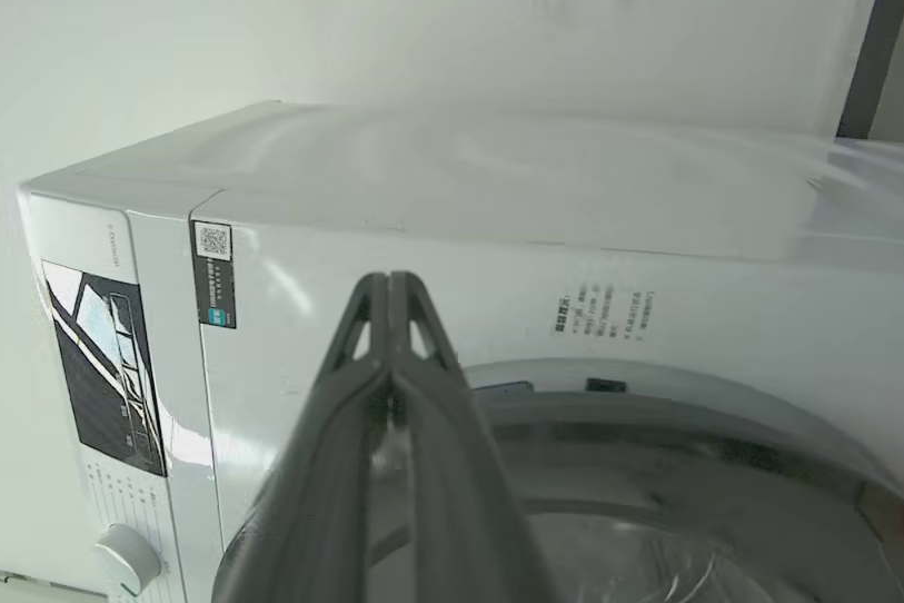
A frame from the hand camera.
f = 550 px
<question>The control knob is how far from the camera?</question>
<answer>42.4 centimeters</answer>
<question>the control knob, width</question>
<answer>5.2 centimeters</answer>
